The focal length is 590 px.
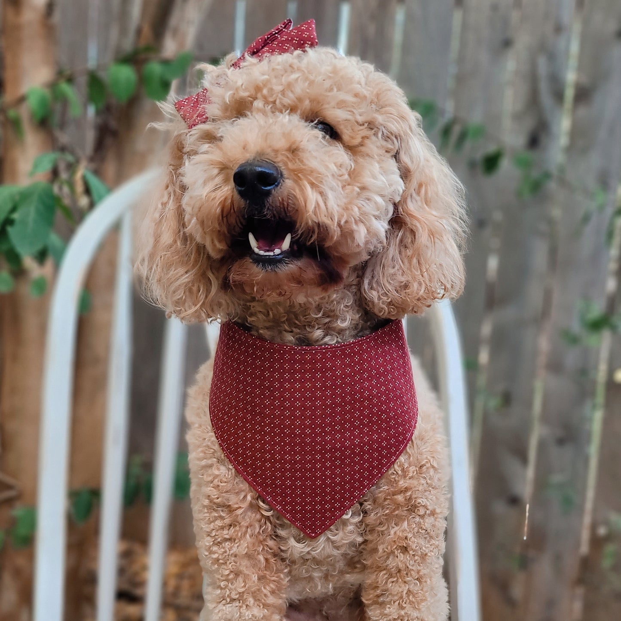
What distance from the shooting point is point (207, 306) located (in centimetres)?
50

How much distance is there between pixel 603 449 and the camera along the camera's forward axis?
1.19 metres

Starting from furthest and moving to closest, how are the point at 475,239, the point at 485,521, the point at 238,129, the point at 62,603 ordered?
the point at 485,521, the point at 475,239, the point at 62,603, the point at 238,129

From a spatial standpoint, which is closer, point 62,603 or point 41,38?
point 62,603

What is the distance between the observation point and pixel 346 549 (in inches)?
20.3

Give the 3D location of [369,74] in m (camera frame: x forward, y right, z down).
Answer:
(0.47, 0.05, -0.19)

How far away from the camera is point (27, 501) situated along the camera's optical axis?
1.17 m

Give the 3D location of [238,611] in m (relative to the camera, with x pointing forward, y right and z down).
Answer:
(0.50, -0.06, 0.26)

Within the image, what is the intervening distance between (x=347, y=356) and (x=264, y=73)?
0.24 m

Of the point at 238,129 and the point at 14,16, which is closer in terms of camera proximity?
the point at 238,129

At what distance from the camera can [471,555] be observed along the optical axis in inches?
26.7

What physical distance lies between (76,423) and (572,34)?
1.20m

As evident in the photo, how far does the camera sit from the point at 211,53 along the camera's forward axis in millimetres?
974

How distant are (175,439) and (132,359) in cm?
28

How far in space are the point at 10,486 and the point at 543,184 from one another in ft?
3.92

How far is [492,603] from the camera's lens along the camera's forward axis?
45.5 inches

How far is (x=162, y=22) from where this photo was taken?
102 centimetres

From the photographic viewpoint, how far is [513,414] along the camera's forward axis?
1172 millimetres

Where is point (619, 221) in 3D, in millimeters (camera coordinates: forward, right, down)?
(1120, 590, -169)

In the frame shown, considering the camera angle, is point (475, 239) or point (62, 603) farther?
point (475, 239)

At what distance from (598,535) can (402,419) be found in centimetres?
94

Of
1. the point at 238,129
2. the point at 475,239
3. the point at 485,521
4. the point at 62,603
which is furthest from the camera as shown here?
the point at 485,521

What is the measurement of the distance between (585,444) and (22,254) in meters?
1.09
